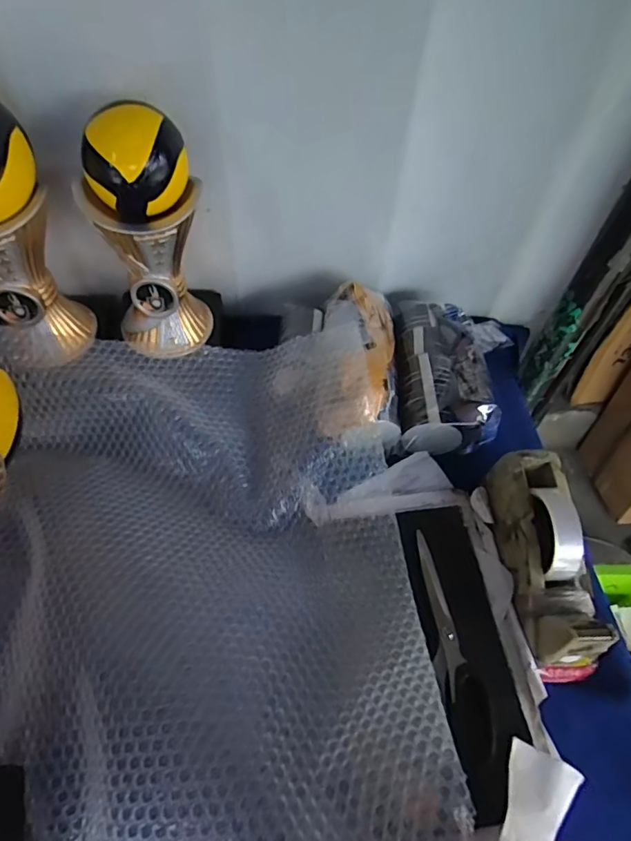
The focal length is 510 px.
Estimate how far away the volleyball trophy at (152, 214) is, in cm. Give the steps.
Edge pixels: (108, 104), (193, 352)
Physical size ≈ 30.6 cm
Apparent size = √((193 - 108)² + (352 - 104)²) = 262 px
Distance from the camera = focal length · physical size / apparent size = 510 · 30.6 / 262 = 59.6 cm
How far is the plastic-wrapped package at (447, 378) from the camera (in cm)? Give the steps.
Edge pixels: (434, 303), (444, 455)
Physical size ≈ 20.7 cm
Apparent size = √((444 - 434)² + (455 - 303)²) = 152 px
Distance from the camera = focal length · physical size / apparent size = 510 · 20.7 / 152 = 69.5 cm
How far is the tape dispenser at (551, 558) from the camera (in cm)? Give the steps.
Edge pixels: (514, 453), (582, 665)
Physical size ≈ 23.0 cm
Apparent size = √((582 - 514)² + (665 - 453)²) = 223 px
Distance from the camera = focal length · physical size / apparent size = 510 · 23.0 / 223 = 52.6 cm
